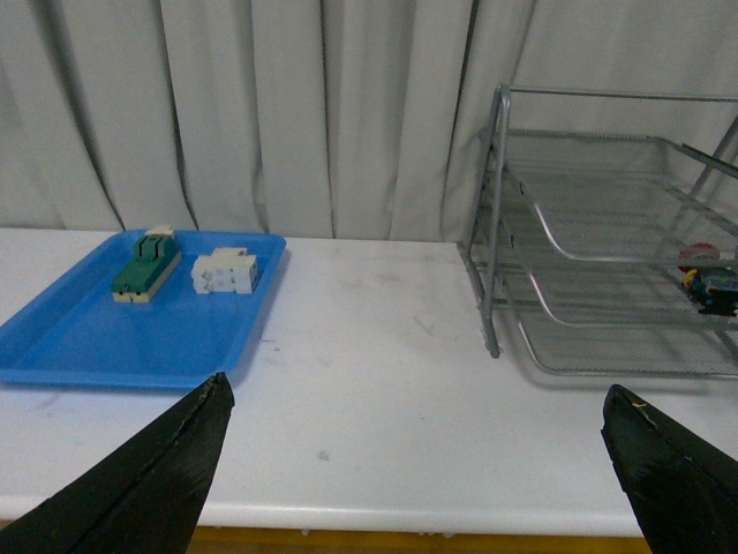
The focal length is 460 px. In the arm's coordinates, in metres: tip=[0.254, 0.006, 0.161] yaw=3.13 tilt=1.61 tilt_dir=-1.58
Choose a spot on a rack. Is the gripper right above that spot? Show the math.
Rack: at (496, 231)
Going straight down, the gripper lands: below the picture
Error right in the picture ≈ 0.141 m
Error up in the picture ≈ 0.409 m
Picture right, in the arm's axes = (cos(yaw), sin(yaw)) = (cos(3.13), sin(3.13)) = (-1.000, 0.012)
Picture up, in the arm's axes = (-sin(yaw), cos(yaw)) = (-0.012, -1.000)
Move = error right * picture right + error up * picture up = 0.141 * (-1.000, 0.012) + 0.409 * (-0.012, -1.000) = (-0.146, -0.407) m
Target = tip + move = (0.254, 0.006) + (-0.146, -0.407) = (0.108, -0.401) m
Length of the move = sqrt((-0.146)^2 + (-0.407)^2) = 0.432 m
Lined up (within 0.02 m)? 0.432 >= 0.02, so no
